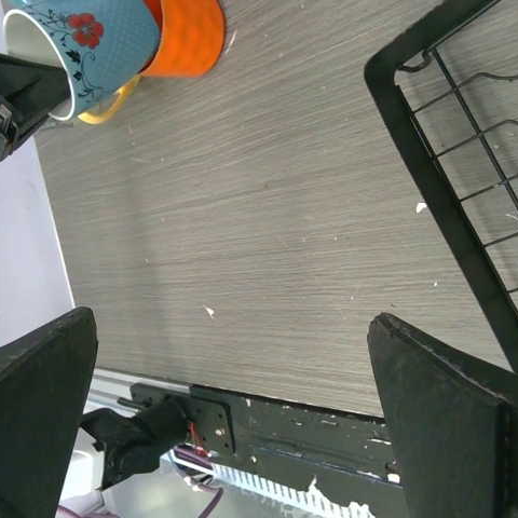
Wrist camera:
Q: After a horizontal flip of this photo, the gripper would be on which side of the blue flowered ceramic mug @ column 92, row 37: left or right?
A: left
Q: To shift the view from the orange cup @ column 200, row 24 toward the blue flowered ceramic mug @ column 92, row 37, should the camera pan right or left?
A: left
